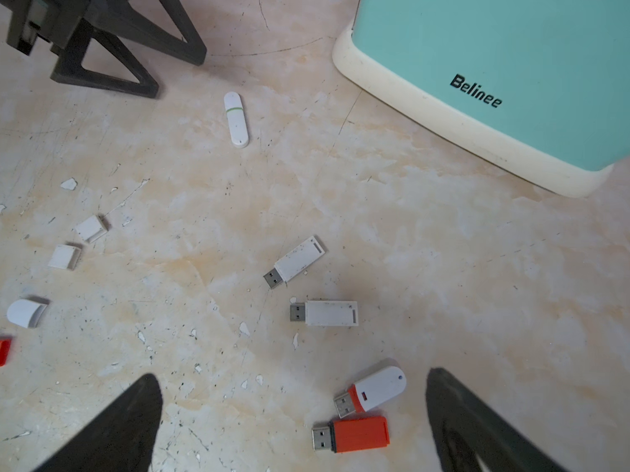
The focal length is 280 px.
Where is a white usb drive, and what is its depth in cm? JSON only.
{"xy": [306, 253], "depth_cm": 23.9}
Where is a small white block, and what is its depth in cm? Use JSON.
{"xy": [66, 253], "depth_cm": 22.6}
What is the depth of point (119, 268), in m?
0.231
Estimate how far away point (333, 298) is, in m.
0.234
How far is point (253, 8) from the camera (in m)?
0.342
